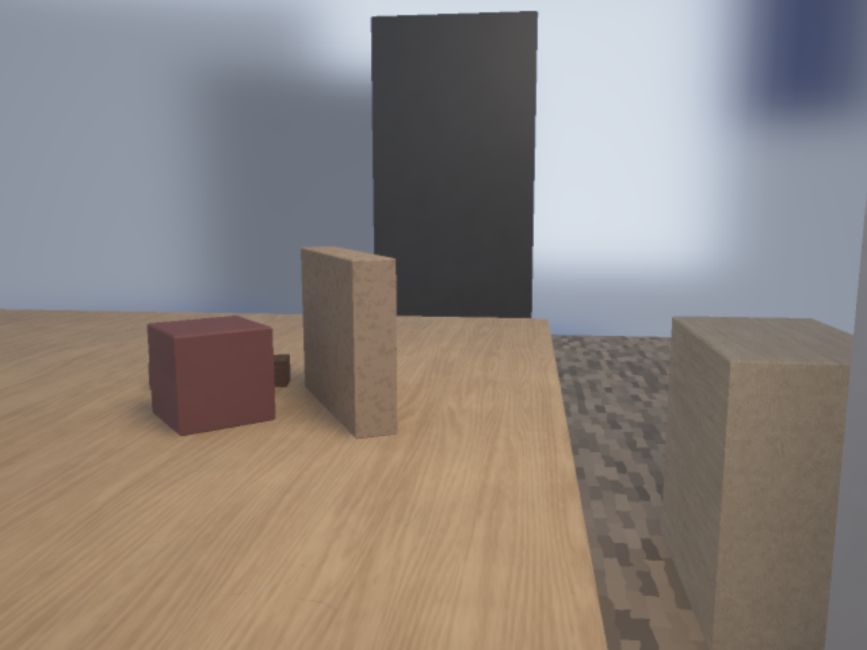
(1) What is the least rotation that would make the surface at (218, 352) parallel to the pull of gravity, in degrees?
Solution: 0 degrees
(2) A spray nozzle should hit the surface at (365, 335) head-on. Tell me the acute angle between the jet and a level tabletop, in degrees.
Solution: 0 degrees
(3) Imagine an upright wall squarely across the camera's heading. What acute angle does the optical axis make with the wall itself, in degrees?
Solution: 81 degrees
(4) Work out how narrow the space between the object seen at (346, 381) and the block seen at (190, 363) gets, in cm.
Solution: 3.7cm
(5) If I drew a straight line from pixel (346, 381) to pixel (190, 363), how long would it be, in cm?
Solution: 9.4cm
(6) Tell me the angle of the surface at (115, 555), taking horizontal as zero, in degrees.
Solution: 0 degrees
